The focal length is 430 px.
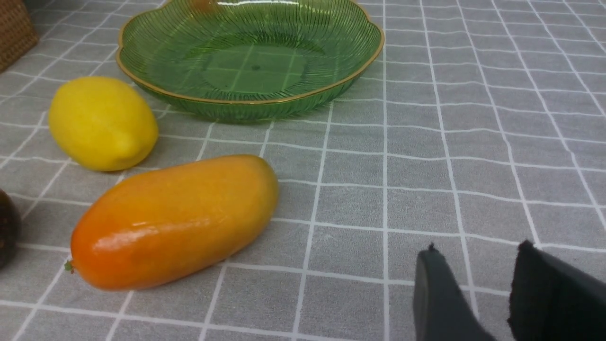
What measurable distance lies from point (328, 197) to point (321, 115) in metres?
0.100

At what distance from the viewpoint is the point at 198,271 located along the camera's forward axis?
10.13 inches

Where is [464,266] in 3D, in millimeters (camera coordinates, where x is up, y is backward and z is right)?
(-54, -262, 93)

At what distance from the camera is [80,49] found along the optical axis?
459mm

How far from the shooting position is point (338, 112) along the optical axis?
381 millimetres

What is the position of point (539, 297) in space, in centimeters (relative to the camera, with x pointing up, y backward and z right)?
(-2.8, -10.3, 5.4)

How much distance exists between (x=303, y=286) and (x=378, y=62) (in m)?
0.278

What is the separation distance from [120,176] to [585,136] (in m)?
0.372

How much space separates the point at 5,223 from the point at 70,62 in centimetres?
25.5

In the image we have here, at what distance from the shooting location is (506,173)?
32.4 cm

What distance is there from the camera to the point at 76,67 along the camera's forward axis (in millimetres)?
433

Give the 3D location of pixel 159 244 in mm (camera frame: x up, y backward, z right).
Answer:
(-33, -211, -75)

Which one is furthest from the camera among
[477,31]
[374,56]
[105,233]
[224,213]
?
[477,31]

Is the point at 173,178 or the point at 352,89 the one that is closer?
the point at 173,178

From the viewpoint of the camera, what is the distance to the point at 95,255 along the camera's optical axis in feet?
0.669

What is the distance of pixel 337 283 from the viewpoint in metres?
0.252

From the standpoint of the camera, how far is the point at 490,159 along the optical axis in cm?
33.5

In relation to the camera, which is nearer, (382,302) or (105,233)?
(105,233)

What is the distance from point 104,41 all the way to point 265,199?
342mm

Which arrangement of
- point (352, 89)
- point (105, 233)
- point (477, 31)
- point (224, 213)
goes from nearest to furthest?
point (105, 233)
point (224, 213)
point (352, 89)
point (477, 31)

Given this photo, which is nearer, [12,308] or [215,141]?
[12,308]

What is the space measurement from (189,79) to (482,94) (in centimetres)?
27.8

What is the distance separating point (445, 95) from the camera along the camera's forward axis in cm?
40.3
